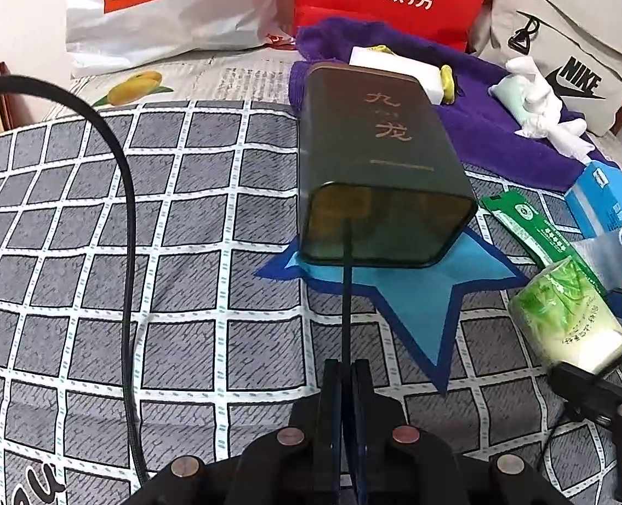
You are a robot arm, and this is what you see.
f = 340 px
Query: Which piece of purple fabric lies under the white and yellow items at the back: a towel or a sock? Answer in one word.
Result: Towel
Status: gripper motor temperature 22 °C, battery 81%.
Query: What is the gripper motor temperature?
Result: The gripper motor temperature is 22 °C.
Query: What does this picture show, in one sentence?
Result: A robot's gripper reaches toward a dark tin lying on a checked cloth, with bags, a towel and small packets around it.
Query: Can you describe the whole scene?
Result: A grey fabric with white grid lines and a blue star is spread out, and a dark container with Chinese characters lies on it in front of a black gripper. Small green, white and blue packages sit on the right. Behind them are a purple cloth, a red bag, a white plastic bag and a pale bag with a Nike logo.
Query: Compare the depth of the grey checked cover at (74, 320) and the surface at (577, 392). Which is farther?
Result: The grey checked cover at (74, 320)
